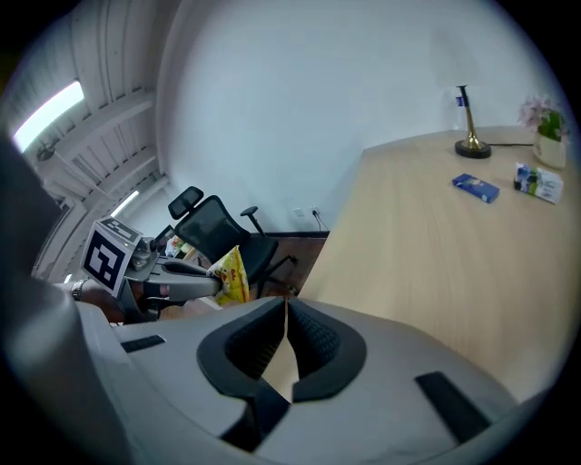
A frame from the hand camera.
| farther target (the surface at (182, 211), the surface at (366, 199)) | The surface at (182, 211) |
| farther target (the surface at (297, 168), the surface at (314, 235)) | The surface at (314, 235) |
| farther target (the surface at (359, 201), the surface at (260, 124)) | The surface at (260, 124) |
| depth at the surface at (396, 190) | 29 centimetres |
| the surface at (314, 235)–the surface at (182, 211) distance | 129 centimetres |
